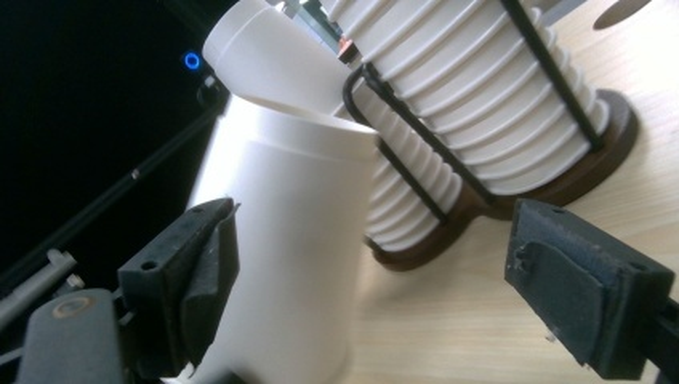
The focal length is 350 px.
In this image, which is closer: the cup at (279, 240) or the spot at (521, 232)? The spot at (521, 232).
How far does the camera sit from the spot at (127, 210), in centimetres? 120.0 cm.
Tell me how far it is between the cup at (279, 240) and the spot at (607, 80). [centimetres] 25.9 cm.
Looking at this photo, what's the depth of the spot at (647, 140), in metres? 0.179 m.
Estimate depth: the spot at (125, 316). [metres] 0.061 m.
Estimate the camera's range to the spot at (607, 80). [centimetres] 24.0 cm.
